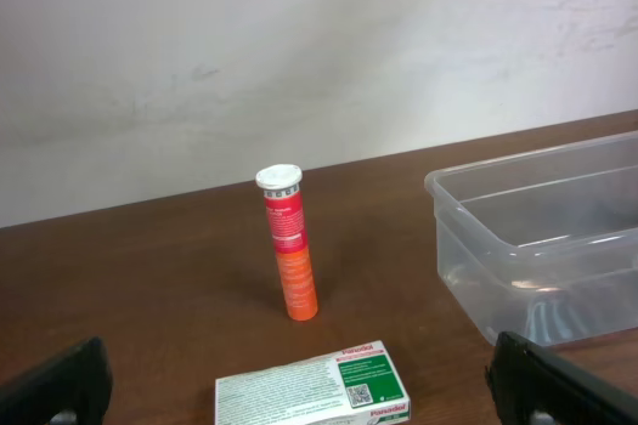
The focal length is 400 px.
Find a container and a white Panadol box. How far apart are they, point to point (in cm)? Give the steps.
Container: pixel (552, 275), depth ~ 24.4 cm
White Panadol box: pixel (333, 392), depth ~ 25.0 cm
Difference across the image ~ 15.5 cm
Depth difference = 25.0 - 24.4 = 0.6 cm
Total distance = sqrt(difference across the image**2 + depth difference**2) = sqrt(15.5**2 + 0.6**2) = 15.5 cm
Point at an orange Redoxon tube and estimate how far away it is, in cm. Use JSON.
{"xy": [280, 177], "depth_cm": 28.6}
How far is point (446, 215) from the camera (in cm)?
30.8
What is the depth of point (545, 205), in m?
0.37
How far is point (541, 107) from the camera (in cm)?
64.4
